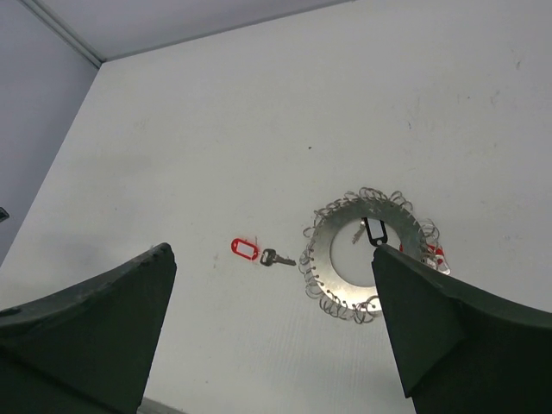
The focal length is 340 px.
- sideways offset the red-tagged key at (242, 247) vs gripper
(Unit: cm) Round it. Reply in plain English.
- 5 cm left or so.
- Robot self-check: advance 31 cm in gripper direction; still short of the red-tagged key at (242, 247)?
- no
